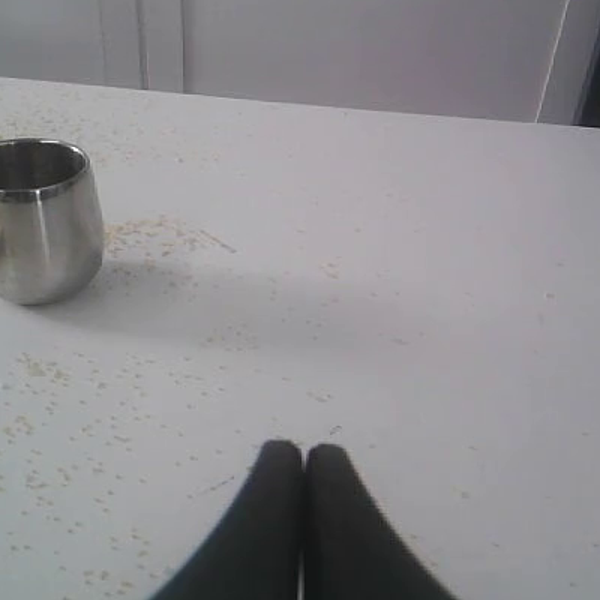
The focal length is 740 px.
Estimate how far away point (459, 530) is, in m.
0.32
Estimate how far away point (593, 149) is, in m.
0.66
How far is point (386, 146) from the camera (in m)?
0.64
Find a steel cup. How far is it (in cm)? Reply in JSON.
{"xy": [29, 218], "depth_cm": 39.3}
